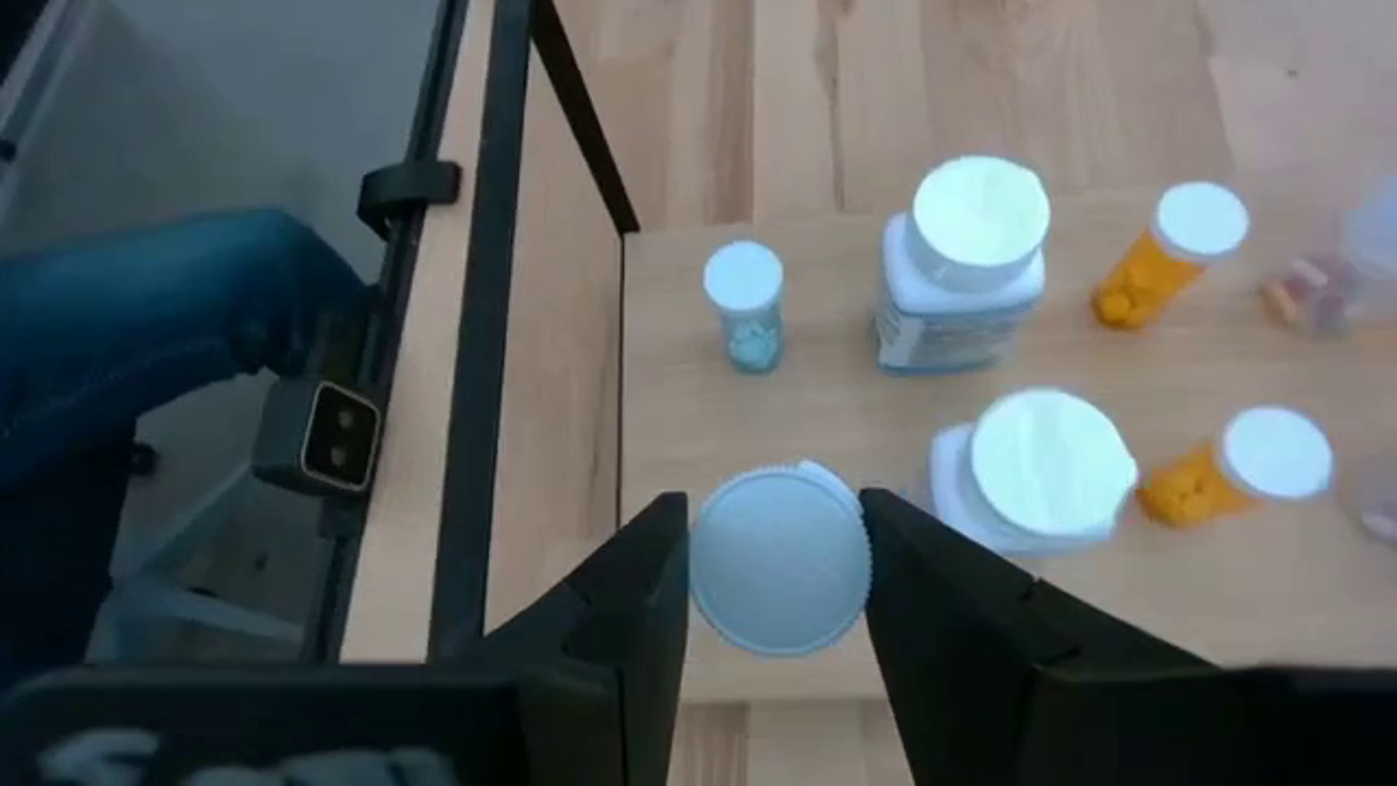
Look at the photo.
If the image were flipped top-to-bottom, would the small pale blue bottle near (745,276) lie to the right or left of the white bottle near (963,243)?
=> Left.
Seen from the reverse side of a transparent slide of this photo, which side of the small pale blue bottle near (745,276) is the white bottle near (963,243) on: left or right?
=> Left.
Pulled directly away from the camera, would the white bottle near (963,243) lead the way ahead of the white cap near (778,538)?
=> Yes.
